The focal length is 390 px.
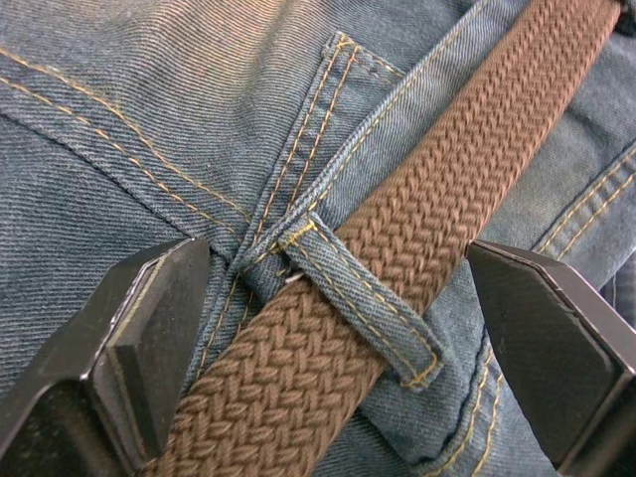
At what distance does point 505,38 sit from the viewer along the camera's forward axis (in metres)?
0.131

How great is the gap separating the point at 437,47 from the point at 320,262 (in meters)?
0.091

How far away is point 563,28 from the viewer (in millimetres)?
133

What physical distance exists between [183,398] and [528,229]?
0.116 m

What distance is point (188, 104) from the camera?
0.357 feet

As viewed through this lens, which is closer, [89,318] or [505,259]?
[89,318]

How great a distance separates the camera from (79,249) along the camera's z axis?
9.2cm

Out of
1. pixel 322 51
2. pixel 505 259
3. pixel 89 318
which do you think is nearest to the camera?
pixel 89 318

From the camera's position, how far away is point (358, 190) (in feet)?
0.370

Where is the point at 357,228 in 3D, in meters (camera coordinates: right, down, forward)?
(0.010, -0.002, 0.099)

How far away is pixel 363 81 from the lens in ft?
0.419

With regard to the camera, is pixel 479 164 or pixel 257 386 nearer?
pixel 257 386

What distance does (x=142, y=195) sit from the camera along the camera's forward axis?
96 mm

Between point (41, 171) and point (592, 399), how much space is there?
11.8 centimetres

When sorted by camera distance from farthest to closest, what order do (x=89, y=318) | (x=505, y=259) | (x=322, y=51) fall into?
(x=322, y=51) → (x=505, y=259) → (x=89, y=318)

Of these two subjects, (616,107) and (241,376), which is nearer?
(241,376)

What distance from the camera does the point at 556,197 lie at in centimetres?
13.5

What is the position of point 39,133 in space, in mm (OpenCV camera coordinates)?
(-66, -24, 91)

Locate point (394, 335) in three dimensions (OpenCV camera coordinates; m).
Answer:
(0.017, 0.022, 0.089)

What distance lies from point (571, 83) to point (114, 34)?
140 mm

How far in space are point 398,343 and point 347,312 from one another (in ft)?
0.049

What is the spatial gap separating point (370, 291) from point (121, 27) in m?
0.096

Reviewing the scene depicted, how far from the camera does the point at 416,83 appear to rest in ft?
0.418
